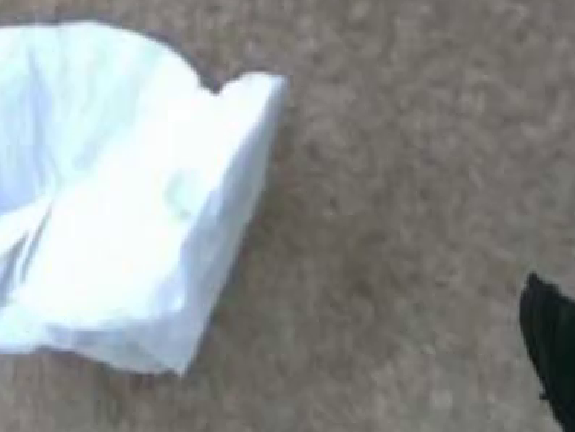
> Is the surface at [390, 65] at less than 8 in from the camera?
Yes.
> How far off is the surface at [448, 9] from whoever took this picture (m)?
0.150 m or so.
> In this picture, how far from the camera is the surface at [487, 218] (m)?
0.152 m from the camera.
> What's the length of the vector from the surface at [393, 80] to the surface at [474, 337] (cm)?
It's about 4.4 cm.
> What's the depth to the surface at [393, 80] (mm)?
155 mm.
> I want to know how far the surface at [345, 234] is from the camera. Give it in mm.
The depth is 162 mm.
